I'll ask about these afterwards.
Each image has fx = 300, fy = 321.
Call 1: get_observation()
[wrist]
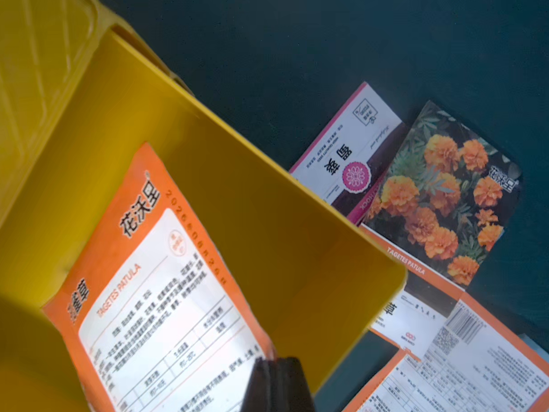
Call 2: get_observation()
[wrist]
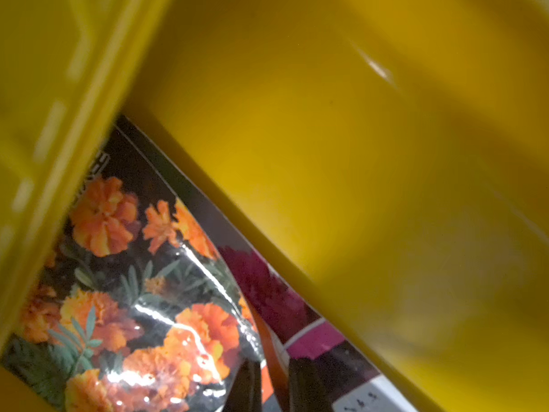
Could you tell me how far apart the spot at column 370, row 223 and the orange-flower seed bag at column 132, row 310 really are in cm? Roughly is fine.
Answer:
9cm.
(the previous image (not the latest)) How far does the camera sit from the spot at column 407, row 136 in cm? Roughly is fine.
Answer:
25cm.
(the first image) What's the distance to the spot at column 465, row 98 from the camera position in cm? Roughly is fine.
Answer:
26cm.
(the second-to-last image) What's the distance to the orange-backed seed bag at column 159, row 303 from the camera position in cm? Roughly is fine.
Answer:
12cm.
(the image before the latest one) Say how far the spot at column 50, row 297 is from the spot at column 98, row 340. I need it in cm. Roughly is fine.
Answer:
7cm.
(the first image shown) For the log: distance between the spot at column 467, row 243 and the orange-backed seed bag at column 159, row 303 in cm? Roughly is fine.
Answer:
26cm.
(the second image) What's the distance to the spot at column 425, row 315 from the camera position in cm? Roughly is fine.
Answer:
10cm.
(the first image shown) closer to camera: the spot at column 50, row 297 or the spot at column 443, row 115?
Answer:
The spot at column 50, row 297.
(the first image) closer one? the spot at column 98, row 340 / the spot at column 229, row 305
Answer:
The spot at column 229, row 305.
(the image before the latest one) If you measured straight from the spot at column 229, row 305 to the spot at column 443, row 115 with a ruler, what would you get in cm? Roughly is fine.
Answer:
23cm.
